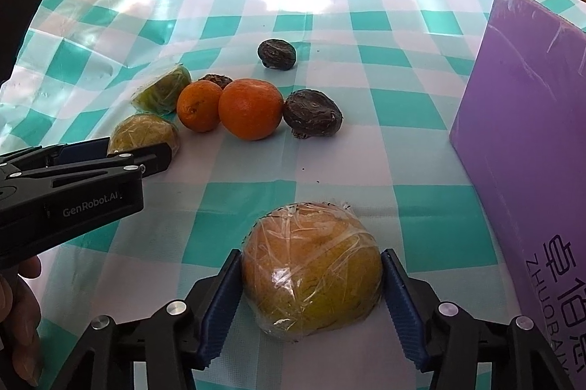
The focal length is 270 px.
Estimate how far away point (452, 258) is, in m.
0.126
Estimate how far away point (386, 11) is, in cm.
34.8
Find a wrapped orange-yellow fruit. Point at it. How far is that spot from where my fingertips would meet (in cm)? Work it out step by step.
Where the fingertips would meet: pixel (314, 263), depth ≈ 12.9 cm
Wrapped orange-yellow fruit: pixel (313, 274), depth ≈ 9.1 cm
Forward = object depth - fingertip depth = 9.1 - 12.9 = -3.8 cm
Right of the fingertips ≈ -0.1 cm
Down from the fingertips ≈ -0.6 cm
Distance = sqrt(forward^2 + right^2 + down^2) = sqrt((-3.8)^2 + (-0.1)^2 + (-0.6)^2) = 3.8 cm
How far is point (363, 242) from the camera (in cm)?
10.3
